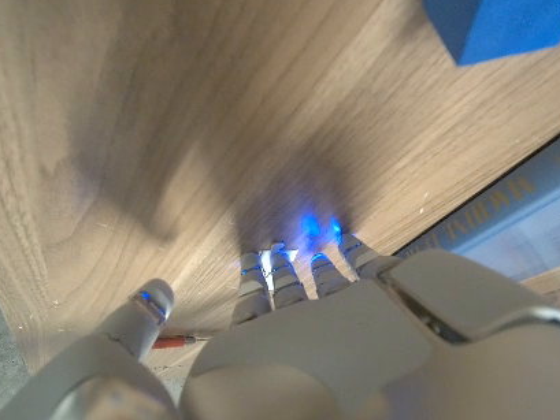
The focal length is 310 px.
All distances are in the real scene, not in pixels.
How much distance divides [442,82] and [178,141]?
8.6 centimetres

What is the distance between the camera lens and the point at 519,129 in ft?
0.39

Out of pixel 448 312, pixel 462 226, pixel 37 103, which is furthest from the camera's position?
pixel 462 226

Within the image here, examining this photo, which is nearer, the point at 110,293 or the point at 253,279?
the point at 253,279

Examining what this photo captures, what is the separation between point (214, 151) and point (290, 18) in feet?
0.16

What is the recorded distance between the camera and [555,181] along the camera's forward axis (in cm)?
12.4

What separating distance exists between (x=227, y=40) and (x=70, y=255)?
13.1cm

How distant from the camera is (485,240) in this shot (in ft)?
0.51

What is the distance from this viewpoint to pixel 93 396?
0.06 metres

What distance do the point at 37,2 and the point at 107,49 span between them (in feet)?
0.05

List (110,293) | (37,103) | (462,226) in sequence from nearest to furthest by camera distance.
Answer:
1. (37,103)
2. (462,226)
3. (110,293)

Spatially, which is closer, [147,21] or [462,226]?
[147,21]

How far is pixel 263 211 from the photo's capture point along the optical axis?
0.14m

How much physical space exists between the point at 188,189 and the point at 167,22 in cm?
6.1

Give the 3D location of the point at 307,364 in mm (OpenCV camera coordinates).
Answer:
(6, 30, 64)

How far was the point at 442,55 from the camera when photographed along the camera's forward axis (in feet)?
0.29

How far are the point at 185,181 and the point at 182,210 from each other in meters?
0.02

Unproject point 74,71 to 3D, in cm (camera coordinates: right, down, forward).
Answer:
(-5.2, -3.2, 8.0)

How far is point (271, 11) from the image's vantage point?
74 millimetres

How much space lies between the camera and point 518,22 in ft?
0.19

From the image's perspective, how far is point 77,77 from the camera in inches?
3.20

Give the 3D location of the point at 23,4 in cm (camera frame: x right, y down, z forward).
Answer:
(-5.4, -4.0, 6.7)
